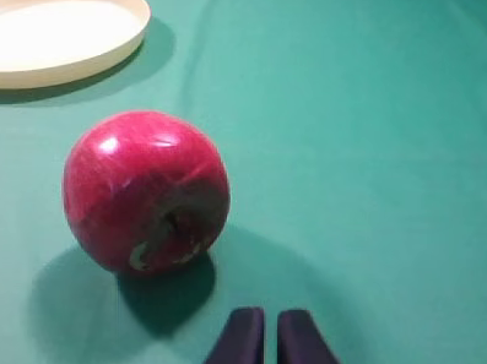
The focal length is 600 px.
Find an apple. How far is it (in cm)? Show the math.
Position in the image: (146, 207)
Endpoints: (63, 193), (228, 193)
Apparent span = 228 − 63 = 165 px
Physical span ≈ 7.7 cm
Distance from the camera = focal length × physical span / apparent span = 600 × 7.7 / 165 = 28.0 cm
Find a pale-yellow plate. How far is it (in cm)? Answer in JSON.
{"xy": [33, 30], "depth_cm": 52.9}
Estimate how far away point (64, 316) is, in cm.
29.2
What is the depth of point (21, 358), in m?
0.27
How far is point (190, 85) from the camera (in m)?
0.46
